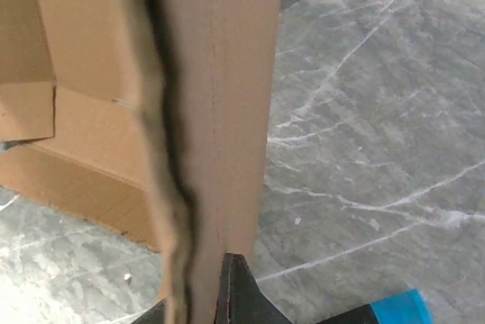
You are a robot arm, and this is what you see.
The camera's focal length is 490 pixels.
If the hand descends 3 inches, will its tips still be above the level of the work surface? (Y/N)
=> Y.
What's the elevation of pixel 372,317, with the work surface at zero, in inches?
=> 0.6 inches.
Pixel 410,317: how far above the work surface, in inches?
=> 0.6 inches.
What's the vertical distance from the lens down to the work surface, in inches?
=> 13.2 inches.
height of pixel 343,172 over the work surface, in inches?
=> 0.0 inches.
